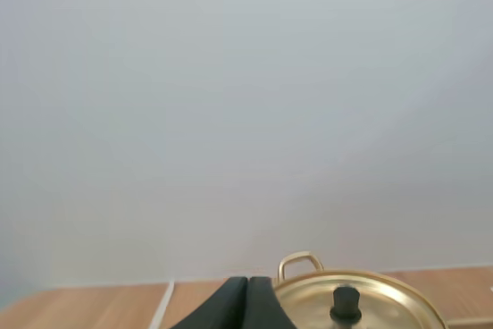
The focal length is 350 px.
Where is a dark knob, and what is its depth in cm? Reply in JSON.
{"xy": [345, 313], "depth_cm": 29.5}
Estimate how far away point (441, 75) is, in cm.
43.1
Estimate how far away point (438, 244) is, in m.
0.513
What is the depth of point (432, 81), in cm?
43.3
